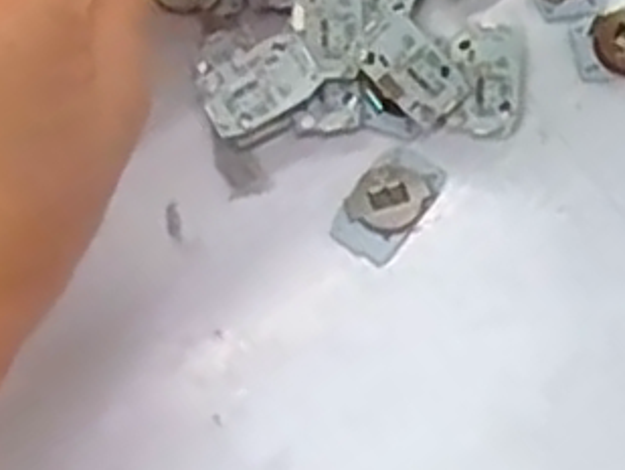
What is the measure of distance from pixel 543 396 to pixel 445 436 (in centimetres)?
2.6

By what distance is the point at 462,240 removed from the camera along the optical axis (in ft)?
1.067

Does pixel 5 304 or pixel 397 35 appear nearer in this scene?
pixel 5 304

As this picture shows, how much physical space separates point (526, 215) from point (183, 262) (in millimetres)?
89

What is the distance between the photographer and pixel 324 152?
326 millimetres

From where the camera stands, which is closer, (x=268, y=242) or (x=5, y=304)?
(x=5, y=304)

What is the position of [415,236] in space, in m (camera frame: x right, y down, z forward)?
(0.026, 0.000, 0.324)

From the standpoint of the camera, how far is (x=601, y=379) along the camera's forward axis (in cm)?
31.8

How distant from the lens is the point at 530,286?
1.062 ft

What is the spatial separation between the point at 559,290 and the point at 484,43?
6.7 cm

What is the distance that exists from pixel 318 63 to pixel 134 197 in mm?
58

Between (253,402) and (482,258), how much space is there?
2.70 inches

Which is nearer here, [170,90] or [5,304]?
[5,304]

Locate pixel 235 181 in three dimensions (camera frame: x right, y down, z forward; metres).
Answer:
(-0.020, -0.014, 0.326)

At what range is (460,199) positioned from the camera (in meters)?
0.326

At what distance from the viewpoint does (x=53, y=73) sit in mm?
212

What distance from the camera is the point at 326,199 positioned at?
325 millimetres

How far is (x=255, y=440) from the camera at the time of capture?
31.4 centimetres

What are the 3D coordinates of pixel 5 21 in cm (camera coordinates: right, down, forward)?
(-5.0, -3.5, 20.6)

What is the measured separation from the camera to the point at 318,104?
0.325 metres

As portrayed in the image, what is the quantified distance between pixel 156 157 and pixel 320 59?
0.160ft
